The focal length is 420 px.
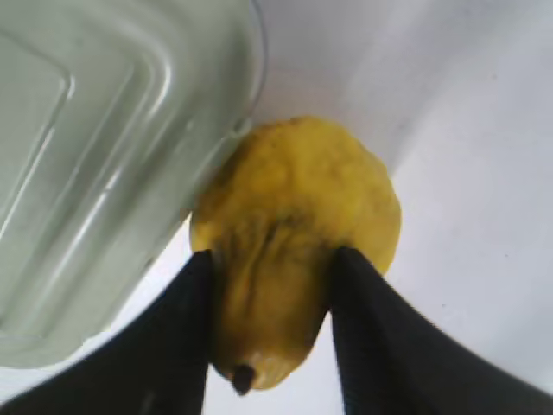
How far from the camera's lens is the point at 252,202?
0.112 metres

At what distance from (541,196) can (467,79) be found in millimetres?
63

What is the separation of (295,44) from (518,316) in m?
0.170

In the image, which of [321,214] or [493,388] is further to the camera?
[321,214]

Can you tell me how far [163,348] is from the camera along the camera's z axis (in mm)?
73

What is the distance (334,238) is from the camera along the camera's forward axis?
0.372 ft

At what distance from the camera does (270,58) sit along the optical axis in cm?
15.3

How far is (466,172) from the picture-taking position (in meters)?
0.174

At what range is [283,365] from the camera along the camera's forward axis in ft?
0.339

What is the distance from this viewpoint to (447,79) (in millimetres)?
157

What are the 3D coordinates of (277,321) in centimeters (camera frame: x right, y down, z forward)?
(0.0, 3.1, 10.2)

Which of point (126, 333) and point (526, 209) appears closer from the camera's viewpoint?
point (126, 333)

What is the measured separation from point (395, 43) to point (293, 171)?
7.0 centimetres

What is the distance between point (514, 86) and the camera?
6.20 inches

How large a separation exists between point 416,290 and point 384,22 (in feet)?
0.405

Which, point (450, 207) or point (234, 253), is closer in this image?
point (234, 253)

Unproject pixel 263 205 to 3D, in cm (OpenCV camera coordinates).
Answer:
(-0.4, 0.4, 11.1)
